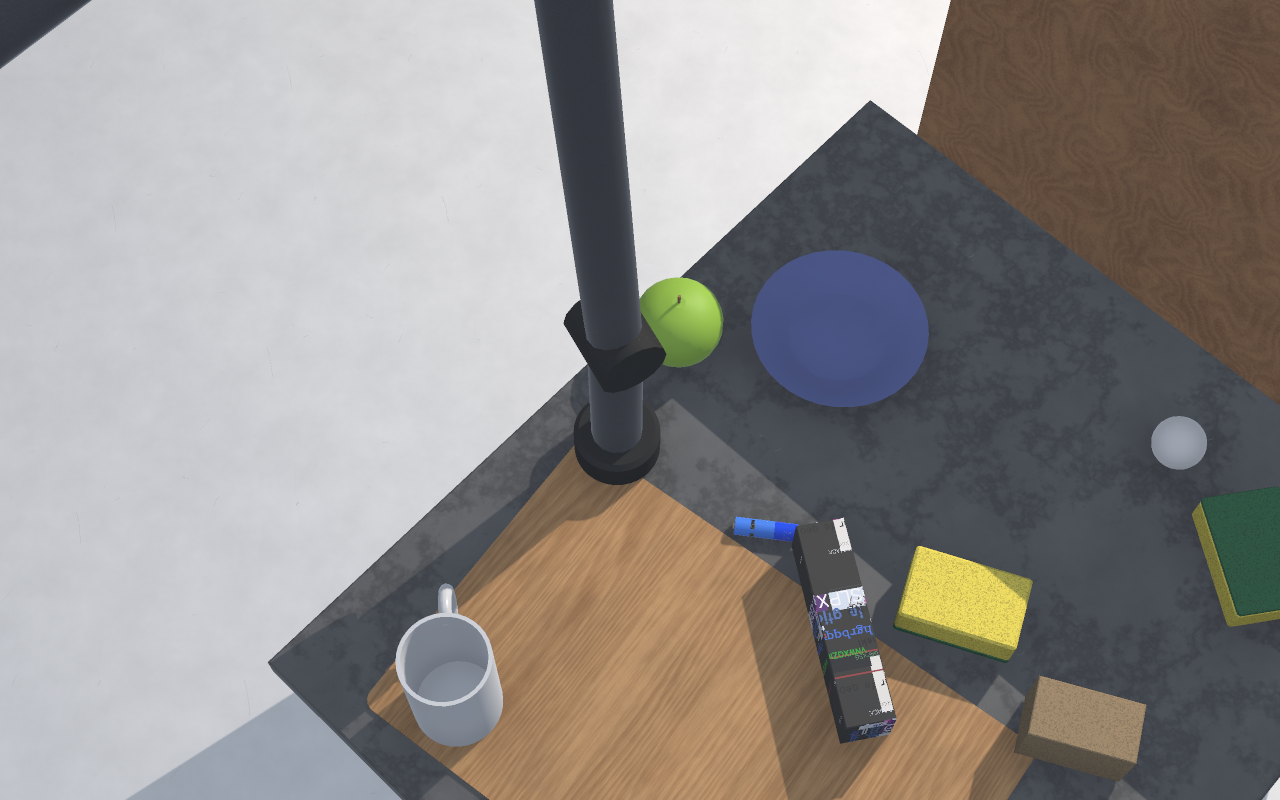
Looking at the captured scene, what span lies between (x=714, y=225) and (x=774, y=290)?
787 mm

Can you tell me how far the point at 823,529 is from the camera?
1.37 m

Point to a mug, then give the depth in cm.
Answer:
(450, 673), 136.3 cm

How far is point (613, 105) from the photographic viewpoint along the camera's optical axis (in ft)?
3.23

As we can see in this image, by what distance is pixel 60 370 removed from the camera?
2.18 meters

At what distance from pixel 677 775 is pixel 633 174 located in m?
1.13

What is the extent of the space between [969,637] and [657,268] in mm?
985

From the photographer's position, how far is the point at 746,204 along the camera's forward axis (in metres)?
2.28

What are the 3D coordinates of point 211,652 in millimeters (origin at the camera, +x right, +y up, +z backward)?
(-485, -286, -2027)

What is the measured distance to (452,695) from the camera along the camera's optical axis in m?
1.35

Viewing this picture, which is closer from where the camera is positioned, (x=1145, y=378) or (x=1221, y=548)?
(x=1221, y=548)

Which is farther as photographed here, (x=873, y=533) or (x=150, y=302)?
(x=150, y=302)

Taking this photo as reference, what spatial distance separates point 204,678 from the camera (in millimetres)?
2014

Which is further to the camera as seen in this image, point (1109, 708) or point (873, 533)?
point (873, 533)

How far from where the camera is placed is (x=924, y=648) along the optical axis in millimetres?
1378

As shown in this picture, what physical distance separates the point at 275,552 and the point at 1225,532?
3.676 ft

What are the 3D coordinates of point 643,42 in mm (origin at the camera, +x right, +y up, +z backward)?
(5, 478, -2393)

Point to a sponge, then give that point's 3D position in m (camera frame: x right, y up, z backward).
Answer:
(1243, 552), at (0.465, -0.118, -1.379)

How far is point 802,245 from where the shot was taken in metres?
1.53
